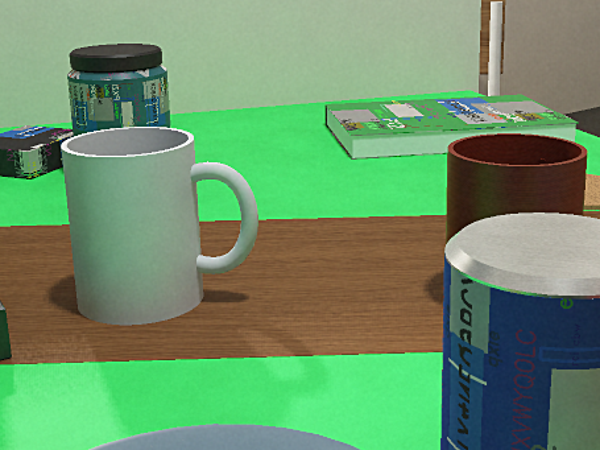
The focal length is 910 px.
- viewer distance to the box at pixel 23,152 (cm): 81.3
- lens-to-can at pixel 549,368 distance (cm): 28.6
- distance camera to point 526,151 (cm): 54.2
